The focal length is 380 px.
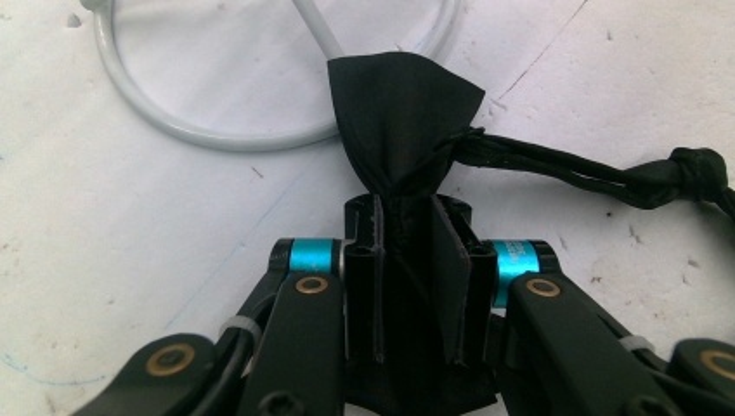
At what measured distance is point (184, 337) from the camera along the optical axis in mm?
61

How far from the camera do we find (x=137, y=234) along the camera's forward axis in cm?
12.2

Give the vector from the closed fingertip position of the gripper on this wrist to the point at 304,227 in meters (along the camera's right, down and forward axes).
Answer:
(-0.030, -0.001, 0.005)

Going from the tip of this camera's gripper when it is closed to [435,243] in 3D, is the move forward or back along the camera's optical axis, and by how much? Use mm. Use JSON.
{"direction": "back", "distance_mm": 28}

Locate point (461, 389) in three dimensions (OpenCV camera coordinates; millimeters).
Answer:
(21, 40, 82)

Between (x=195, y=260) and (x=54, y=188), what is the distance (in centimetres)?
5.9

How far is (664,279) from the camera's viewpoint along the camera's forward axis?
10.7 cm

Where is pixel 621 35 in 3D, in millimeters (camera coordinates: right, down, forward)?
(87, -59, 128)

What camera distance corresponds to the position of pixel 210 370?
2.17 inches

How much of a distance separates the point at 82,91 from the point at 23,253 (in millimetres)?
61

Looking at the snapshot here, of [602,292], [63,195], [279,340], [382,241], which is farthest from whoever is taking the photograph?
[63,195]

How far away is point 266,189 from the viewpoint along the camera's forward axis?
12.3 centimetres

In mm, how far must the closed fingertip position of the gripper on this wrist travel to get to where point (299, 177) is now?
38

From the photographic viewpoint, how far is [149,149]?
130mm

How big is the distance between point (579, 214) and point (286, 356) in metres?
0.098

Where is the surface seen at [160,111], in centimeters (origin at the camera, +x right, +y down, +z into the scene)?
(-7.2, -3.3, 13.0)

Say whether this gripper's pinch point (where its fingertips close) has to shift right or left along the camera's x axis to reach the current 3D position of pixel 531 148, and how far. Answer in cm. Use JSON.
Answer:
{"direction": "right", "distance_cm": 2.9}

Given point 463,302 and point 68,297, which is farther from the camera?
point 68,297

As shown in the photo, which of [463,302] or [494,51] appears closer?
[463,302]

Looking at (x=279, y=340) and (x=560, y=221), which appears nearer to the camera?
(x=279, y=340)

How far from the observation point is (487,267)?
74mm

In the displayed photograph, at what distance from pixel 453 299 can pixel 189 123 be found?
0.343 feet

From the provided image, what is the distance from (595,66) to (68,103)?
0.615 feet

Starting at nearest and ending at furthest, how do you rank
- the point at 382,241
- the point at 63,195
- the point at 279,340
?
the point at 279,340
the point at 382,241
the point at 63,195

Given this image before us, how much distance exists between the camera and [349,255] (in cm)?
7.7

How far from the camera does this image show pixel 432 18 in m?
0.135

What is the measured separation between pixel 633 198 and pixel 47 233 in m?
0.183
